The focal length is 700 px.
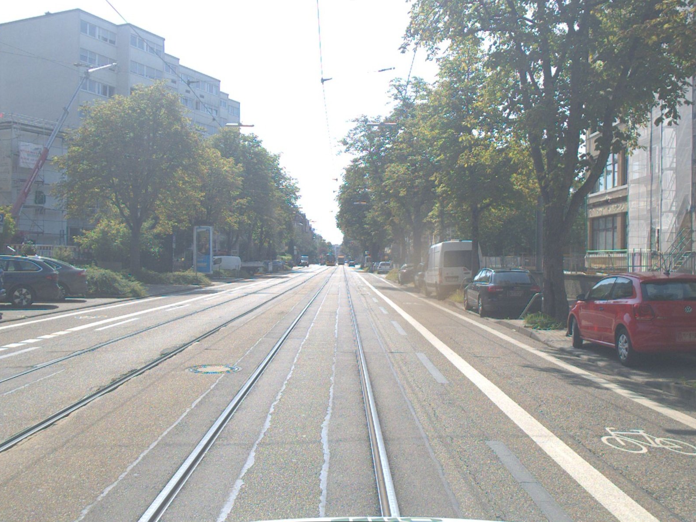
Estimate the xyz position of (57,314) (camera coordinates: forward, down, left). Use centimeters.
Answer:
(1987, 144, 820)

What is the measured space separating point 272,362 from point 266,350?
1178 millimetres

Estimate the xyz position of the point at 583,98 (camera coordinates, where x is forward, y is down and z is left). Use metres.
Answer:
(14.90, -3.29, -5.00)

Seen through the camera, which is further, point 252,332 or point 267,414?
point 252,332

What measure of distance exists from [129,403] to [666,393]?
6.51 meters

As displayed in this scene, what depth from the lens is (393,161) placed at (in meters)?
46.1

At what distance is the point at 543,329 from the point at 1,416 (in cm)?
1235

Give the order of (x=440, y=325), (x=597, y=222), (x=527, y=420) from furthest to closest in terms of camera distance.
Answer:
(x=597, y=222), (x=440, y=325), (x=527, y=420)

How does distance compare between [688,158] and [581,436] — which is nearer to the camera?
[581,436]

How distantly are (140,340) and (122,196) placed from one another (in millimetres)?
26975

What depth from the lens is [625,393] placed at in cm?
861

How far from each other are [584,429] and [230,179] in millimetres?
51750

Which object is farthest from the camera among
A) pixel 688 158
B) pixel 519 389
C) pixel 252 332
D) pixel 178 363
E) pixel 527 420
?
pixel 688 158

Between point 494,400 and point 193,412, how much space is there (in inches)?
129

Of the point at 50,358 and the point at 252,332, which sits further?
the point at 252,332

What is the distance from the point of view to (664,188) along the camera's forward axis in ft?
113

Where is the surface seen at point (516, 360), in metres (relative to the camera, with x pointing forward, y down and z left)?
(11.33, 1.53, -2.72)

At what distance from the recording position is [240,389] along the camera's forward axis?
27.4ft

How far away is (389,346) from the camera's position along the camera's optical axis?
1255 centimetres

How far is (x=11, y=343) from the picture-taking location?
12757mm

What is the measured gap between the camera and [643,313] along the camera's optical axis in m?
11.0

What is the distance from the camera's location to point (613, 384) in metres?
9.28

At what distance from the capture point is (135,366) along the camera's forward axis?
32.7ft
